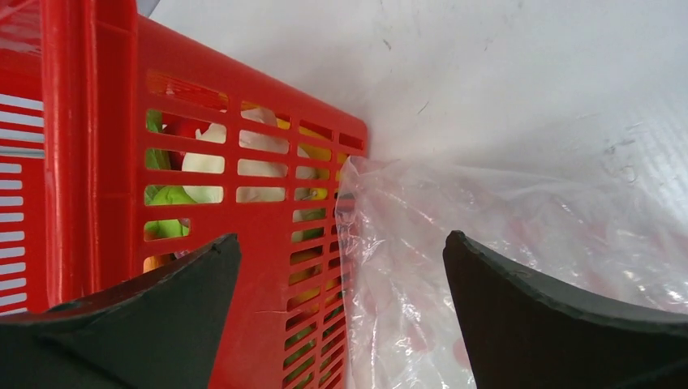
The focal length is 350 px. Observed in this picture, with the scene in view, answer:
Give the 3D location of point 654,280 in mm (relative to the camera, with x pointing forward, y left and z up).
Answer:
(210, -193, -56)

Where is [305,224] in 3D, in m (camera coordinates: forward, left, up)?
(0.246, 0.026, -0.023)

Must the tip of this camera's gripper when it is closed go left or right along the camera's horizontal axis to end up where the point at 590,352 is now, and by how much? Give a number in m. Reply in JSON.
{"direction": "right", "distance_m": 0.045}

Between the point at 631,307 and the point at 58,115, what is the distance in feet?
0.557

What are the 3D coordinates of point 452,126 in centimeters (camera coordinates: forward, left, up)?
(27.7, -8.8, 5.2)

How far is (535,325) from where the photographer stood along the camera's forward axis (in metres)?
0.078

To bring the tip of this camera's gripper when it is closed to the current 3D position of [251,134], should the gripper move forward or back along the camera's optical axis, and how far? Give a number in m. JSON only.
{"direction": "forward", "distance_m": 0.050}

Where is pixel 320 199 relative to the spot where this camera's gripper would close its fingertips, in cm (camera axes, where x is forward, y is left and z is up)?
(11.0, 1.5, 1.2)

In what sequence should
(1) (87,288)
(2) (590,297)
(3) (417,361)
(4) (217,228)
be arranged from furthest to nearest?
(3) (417,361)
(4) (217,228)
(1) (87,288)
(2) (590,297)

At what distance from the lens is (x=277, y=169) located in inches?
8.36

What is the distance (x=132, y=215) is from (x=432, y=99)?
9.17 inches

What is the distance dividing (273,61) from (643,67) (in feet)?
1.066

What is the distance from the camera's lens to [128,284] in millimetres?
88

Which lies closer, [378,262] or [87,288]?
[87,288]

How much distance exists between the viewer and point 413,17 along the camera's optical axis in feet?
0.953

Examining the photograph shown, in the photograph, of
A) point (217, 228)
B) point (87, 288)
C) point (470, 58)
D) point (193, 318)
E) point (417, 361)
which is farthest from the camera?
point (417, 361)

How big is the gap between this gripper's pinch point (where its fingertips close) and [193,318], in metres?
0.067

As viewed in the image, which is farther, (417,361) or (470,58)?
(417,361)

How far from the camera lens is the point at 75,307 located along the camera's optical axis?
0.231ft

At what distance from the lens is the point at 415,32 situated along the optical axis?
0.290 meters

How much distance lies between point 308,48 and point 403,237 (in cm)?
21.5

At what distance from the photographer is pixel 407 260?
12.14 inches

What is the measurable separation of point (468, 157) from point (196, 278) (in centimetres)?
22.6

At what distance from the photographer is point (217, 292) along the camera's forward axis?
0.121 metres

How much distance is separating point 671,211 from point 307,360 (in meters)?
0.266

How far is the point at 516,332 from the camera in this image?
86 mm

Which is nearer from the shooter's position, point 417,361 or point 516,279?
point 516,279
